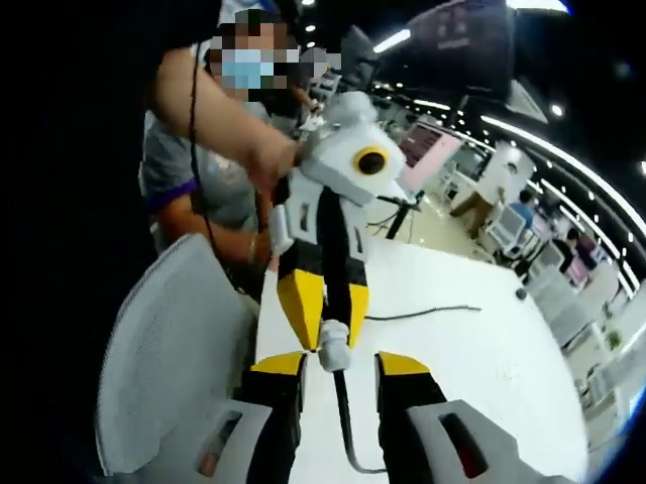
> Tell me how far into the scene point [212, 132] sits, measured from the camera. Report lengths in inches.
7.7 inches.
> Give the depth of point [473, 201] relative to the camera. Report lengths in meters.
2.888 meters.
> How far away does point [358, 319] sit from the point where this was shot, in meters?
0.142 meters.
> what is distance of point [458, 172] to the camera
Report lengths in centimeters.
356.2 centimeters.
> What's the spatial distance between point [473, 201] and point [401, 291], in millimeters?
3352 millimeters.
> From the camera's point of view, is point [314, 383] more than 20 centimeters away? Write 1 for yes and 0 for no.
1
